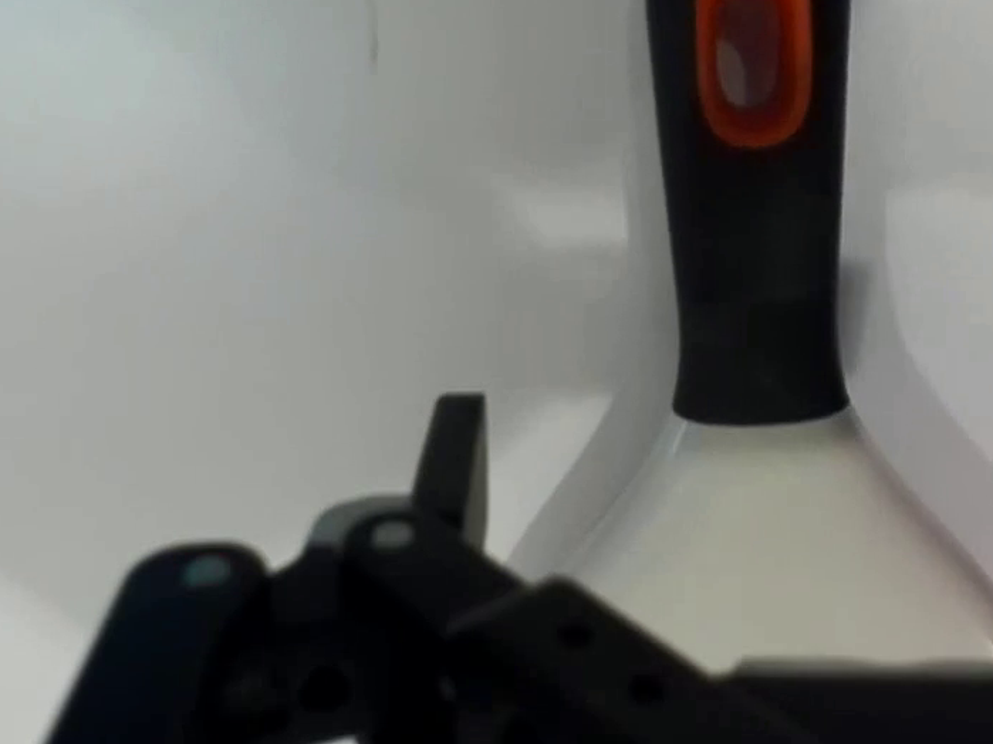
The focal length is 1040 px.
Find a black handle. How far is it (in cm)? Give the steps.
Position in the image: (752, 183)
Edges: (661, 151), (841, 151)
Apparent size = 841 - 661 = 180 px
True size ≈ 3.6 cm
Distance = focal length · true size / apparent size = 1040 · 3.6 / 180 = 20.8 cm
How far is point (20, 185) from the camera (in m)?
0.243
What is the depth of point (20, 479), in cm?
28.2
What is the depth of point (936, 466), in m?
0.262
